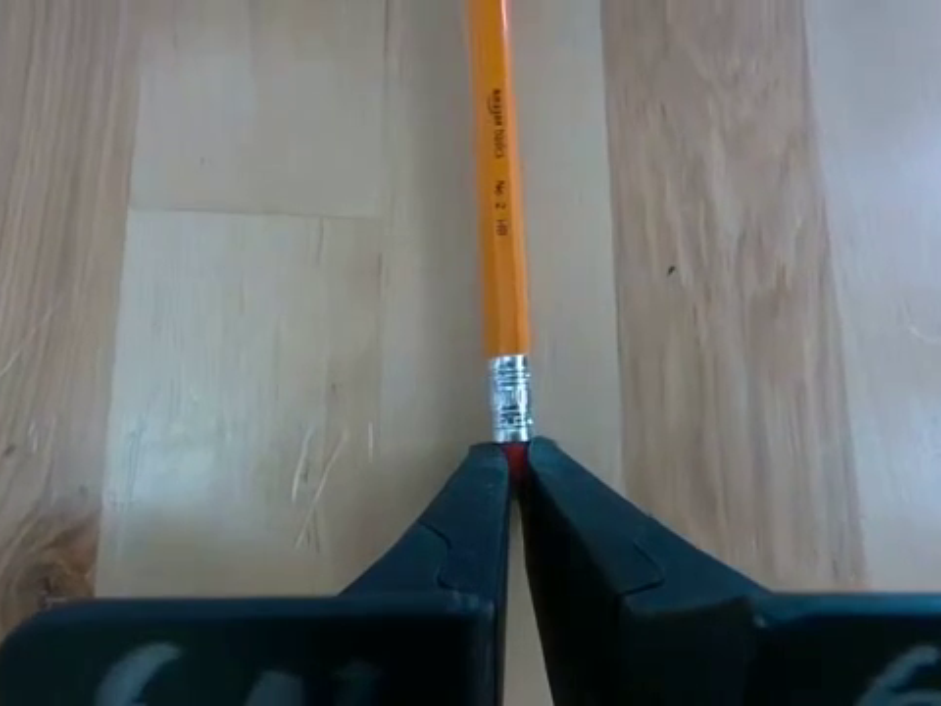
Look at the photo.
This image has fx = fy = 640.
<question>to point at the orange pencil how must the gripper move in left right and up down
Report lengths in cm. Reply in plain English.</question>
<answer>Correction is 0.2 cm to the left and 2.6 cm up.</answer>
